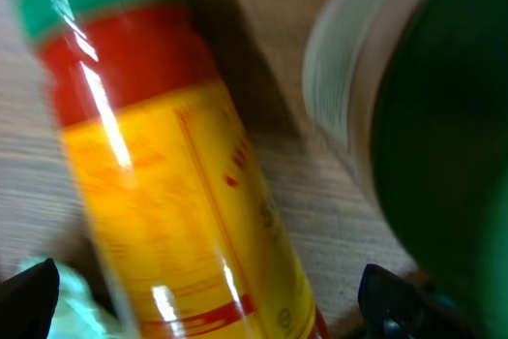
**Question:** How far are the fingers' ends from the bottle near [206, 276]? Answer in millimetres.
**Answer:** 27

